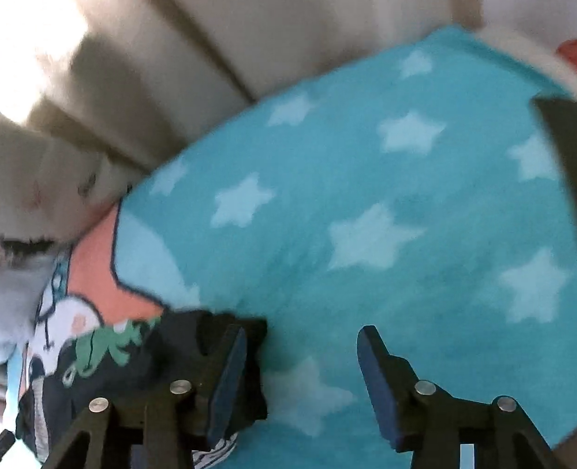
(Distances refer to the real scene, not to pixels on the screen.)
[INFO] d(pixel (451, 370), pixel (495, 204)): 11.6 cm
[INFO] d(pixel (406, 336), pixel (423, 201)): 9.3 cm
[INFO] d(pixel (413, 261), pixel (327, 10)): 29.5 cm
